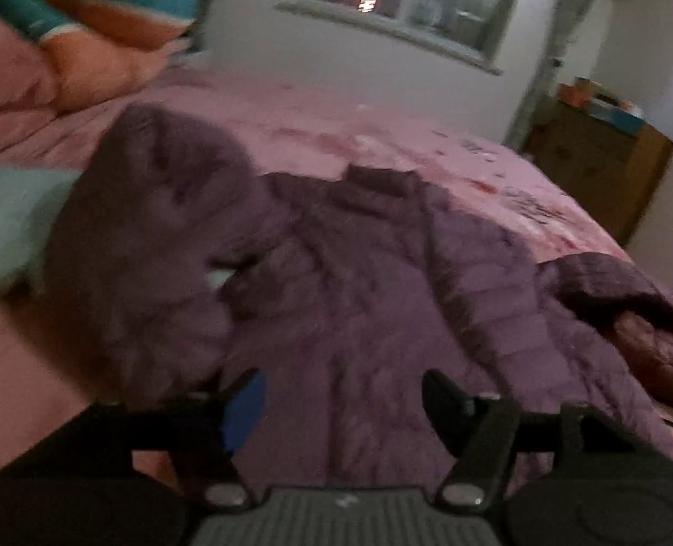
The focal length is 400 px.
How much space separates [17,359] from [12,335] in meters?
0.031

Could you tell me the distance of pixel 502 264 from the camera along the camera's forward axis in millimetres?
520

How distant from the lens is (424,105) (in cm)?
242.8

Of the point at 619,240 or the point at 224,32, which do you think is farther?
the point at 224,32

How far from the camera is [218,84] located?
1259 mm

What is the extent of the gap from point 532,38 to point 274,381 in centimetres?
278.0

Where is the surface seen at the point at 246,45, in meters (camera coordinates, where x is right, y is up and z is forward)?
(-0.580, 1.455, 2.224)

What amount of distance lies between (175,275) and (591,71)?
3.011m

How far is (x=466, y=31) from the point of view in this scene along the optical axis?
2.256m

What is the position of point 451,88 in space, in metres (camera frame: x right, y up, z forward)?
(0.740, 1.209, 2.357)

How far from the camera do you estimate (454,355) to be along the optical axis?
38.3cm

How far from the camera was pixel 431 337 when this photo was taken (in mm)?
398

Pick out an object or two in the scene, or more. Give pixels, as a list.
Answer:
- bed (403,131)

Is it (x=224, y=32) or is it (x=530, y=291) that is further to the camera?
(x=224, y=32)

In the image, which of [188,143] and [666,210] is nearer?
[188,143]

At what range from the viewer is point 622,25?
1794mm

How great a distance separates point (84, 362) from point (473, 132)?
2.703m

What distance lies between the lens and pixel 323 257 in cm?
45.5
